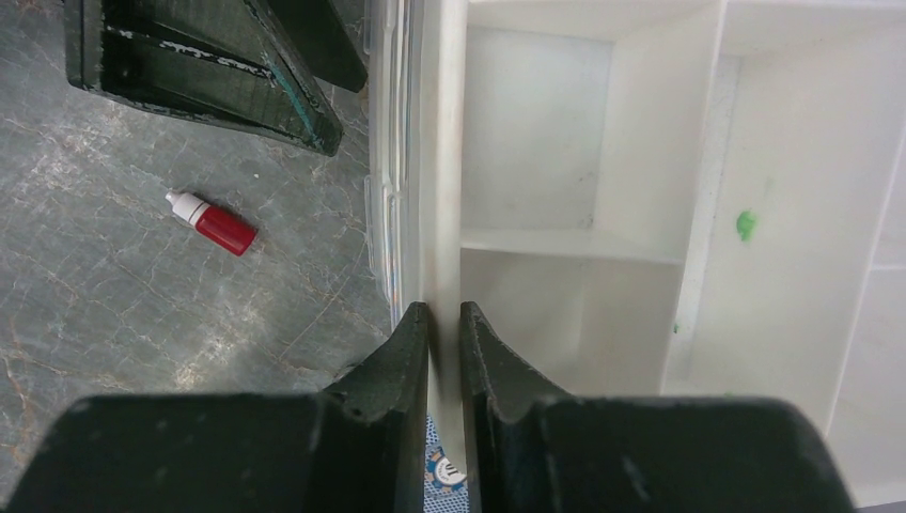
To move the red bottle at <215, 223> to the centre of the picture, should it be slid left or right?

right

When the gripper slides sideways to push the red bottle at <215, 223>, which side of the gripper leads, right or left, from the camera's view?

left

